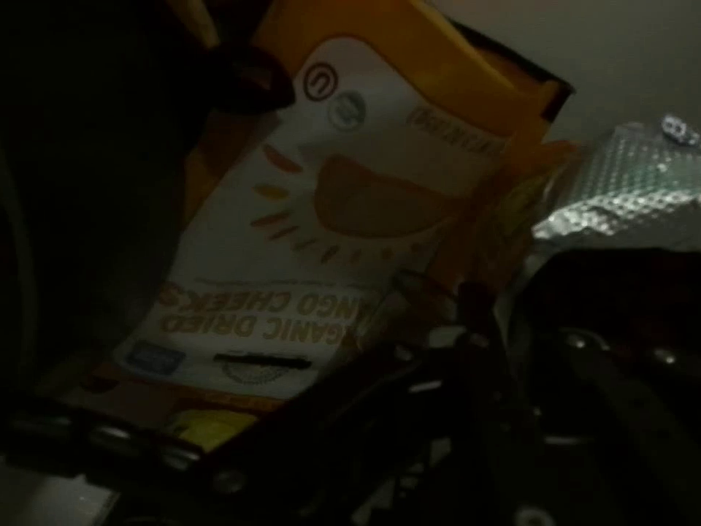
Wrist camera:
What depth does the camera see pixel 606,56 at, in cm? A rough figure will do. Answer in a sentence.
Relative to the camera, pixel 606,56 sits at a depth of 20 centimetres.
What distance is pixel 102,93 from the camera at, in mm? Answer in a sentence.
The camera sees pixel 102,93 at a depth of 126 millimetres.
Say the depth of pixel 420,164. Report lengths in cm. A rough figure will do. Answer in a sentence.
From where the picture was taken, pixel 420,164 is about 17 centimetres away.
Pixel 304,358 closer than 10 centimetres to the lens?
No
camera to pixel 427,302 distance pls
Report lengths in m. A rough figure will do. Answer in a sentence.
The camera sees pixel 427,302 at a depth of 0.23 metres.
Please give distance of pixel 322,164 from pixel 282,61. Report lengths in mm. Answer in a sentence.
Pixel 322,164 and pixel 282,61 are 30 millimetres apart.
